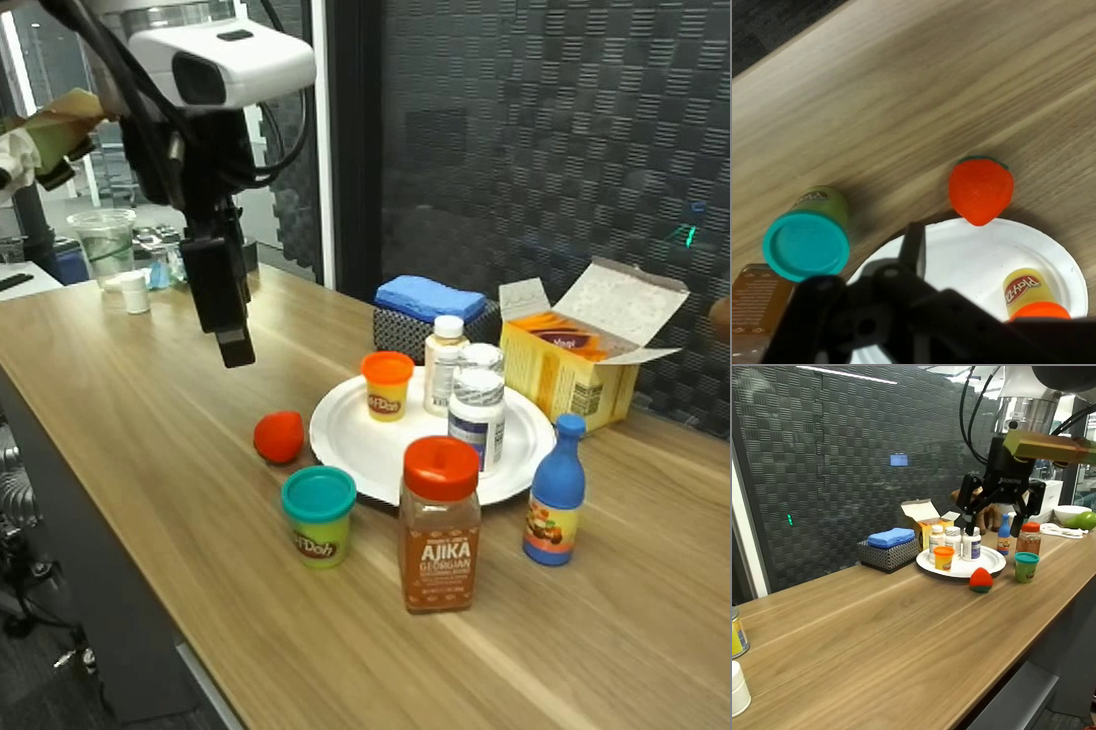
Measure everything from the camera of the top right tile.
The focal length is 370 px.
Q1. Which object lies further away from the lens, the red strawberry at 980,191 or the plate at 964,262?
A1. the plate

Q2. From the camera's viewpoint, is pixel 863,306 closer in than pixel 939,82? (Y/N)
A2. Y

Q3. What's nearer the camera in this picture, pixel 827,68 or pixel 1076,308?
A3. pixel 827,68

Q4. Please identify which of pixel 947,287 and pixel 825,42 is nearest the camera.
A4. pixel 825,42

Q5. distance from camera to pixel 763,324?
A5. 0.246 m

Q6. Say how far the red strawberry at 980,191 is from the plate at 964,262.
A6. 0.095 m

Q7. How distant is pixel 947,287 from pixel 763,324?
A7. 0.145 m

